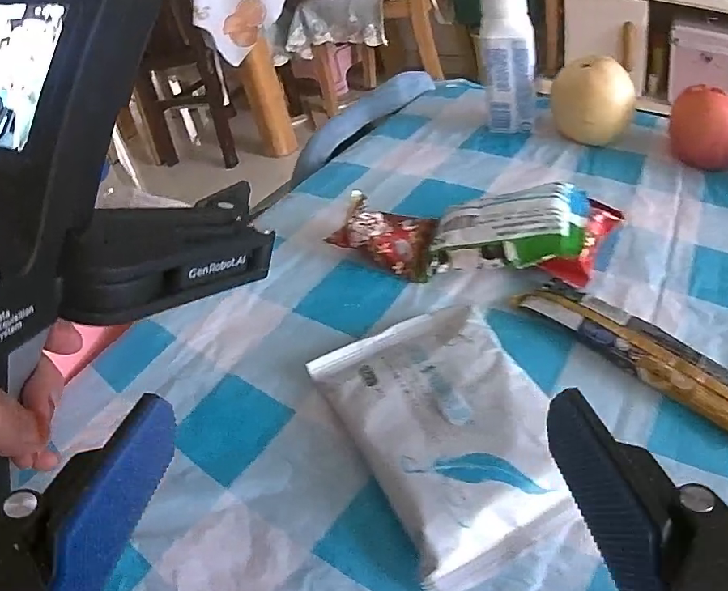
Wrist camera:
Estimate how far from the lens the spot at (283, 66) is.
I'd estimate 164.4 cm.
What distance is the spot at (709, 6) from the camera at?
Its depth is about 88.7 cm.
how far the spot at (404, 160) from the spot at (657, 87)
About 116.2 cm, straight-line.
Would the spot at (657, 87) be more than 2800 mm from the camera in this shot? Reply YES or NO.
NO
